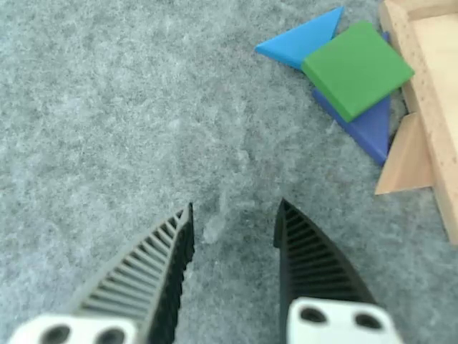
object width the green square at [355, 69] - 3.6 centimetres
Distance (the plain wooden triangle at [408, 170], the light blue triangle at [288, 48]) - 7.7 centimetres
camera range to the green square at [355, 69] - 14.4 centimetres
